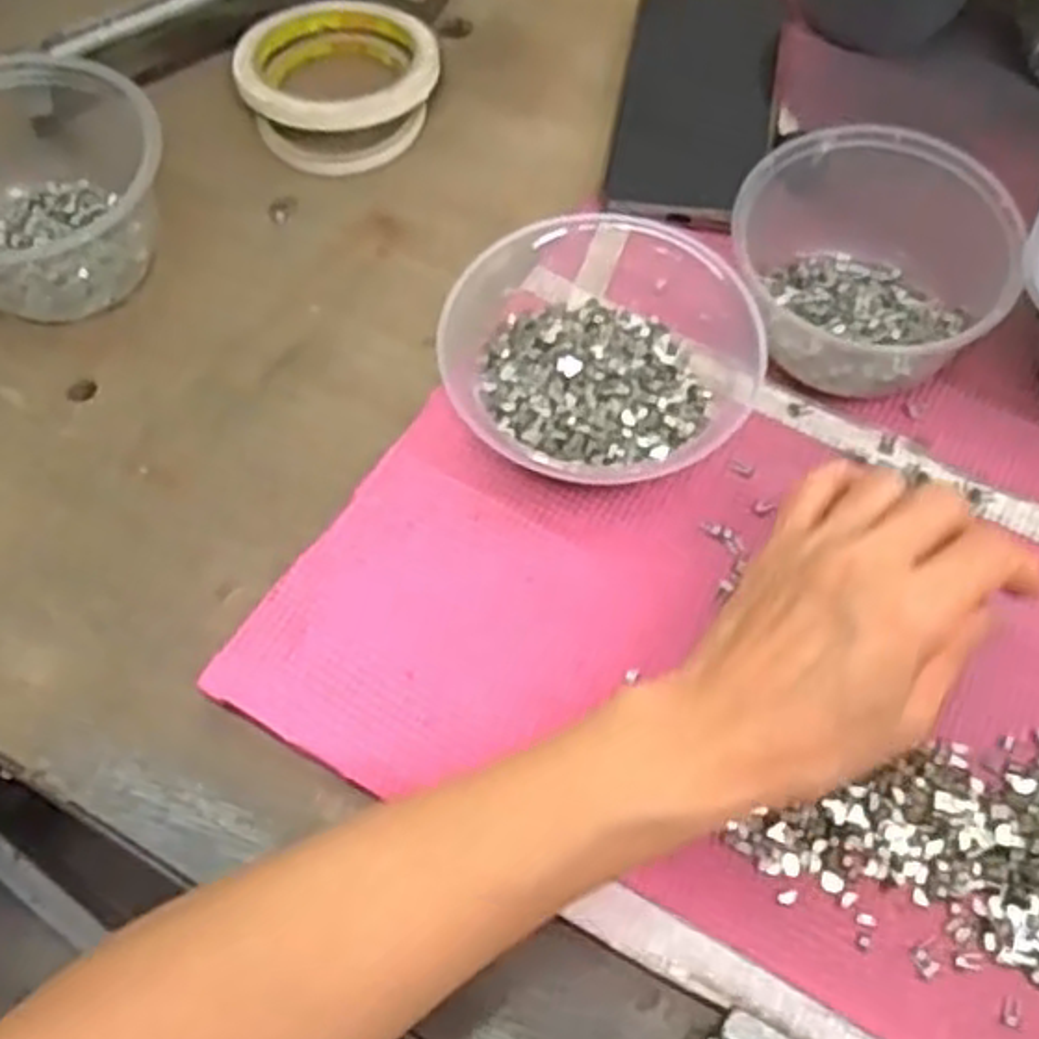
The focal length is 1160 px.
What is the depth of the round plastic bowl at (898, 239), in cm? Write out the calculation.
Endpoints: (731, 246), (1025, 246)
Actual span ≈ 12.5 cm
Span in pixels = 1025 - 731 = 294 px
Depth = focal length × actual span / span in pixels = 1160 × 12.5 / 294 = 49.3 cm
